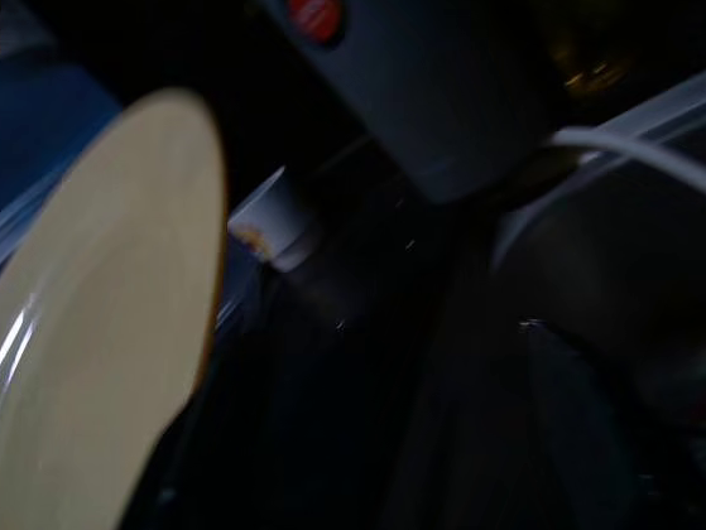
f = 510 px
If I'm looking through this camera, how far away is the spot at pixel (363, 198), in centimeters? 52.1
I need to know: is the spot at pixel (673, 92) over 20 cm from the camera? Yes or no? yes
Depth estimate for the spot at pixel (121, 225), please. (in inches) 9.1
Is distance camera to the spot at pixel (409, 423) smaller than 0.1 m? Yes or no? no
